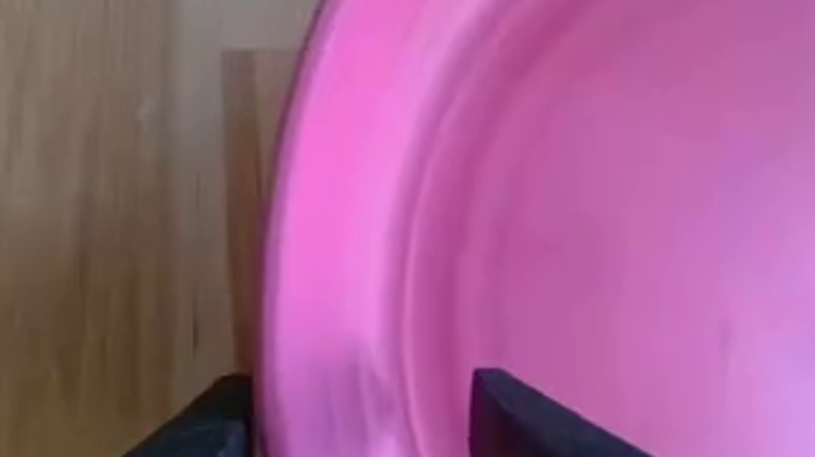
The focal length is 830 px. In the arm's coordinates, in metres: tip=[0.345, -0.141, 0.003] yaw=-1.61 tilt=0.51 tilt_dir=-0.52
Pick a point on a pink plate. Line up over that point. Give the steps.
Pink plate: at (684, 163)
Spot straight below the gripper: (370, 406)
Offset right in the picture: about 0.054 m
Offset up in the picture: about 0.036 m
Picture right, in the arm's axes = (cos(yaw), sin(yaw)) = (cos(-1.61), sin(-1.61)) = (-0.039, -0.999)
Picture up, in the arm's axes = (-sin(yaw), cos(yaw)) = (0.999, -0.039)
Move = offset right * picture right + offset up * picture up = 0.054 * (-0.039, -0.999) + 0.036 * (0.999, -0.039) = (0.034, -0.055) m
New position = tip + move = (0.345, -0.141) + (0.034, -0.055) = (0.379, -0.196) m
Distance to move = sqrt(0.034^2 + (-0.055)^2) = 0.065 m
Lined up to begin with (within 0.02 m)? 0.065 >= 0.02, so no
